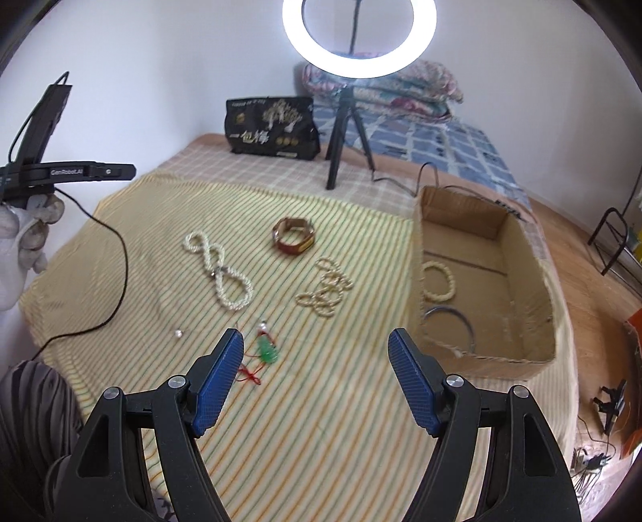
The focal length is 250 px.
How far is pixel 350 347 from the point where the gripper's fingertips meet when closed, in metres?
0.11

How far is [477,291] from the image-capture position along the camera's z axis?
0.26m

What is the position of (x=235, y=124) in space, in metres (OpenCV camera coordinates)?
(-0.194, -0.345, 0.506)

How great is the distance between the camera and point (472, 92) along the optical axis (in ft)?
3.21

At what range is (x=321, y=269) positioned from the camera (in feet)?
0.98

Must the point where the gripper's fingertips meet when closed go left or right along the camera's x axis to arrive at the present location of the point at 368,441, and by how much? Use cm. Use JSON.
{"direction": "right", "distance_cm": 4.3}

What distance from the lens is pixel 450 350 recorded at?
0.16 meters

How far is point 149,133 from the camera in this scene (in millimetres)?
467

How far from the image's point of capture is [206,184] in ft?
1.42

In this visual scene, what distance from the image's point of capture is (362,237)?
1.095 ft

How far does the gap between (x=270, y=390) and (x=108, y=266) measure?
332 mm

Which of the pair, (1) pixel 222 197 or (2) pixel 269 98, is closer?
(1) pixel 222 197

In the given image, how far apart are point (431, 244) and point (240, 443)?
32.9 cm

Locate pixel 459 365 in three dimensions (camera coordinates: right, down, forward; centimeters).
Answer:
(12.4, 8.4, 17.5)

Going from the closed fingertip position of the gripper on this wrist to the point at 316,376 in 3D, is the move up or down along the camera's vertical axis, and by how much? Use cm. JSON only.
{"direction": "down", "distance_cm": 6.4}

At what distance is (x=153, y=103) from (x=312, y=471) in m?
0.78

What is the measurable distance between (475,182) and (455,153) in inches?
8.50

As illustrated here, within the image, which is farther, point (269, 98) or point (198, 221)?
point (269, 98)

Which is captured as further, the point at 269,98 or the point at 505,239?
the point at 269,98

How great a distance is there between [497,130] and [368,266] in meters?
1.56

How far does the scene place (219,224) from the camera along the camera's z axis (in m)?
0.36

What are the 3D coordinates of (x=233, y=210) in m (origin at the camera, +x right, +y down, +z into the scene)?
(-0.134, -0.092, 0.379)

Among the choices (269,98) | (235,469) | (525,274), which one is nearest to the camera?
(235,469)

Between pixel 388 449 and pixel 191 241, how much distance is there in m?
0.36

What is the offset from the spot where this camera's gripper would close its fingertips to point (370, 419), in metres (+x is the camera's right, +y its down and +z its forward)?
(0.046, 0.095, 0.053)

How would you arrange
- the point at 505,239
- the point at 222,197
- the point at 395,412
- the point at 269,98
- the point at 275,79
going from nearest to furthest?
the point at 395,412
the point at 505,239
the point at 222,197
the point at 269,98
the point at 275,79

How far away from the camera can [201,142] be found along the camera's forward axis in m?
0.62
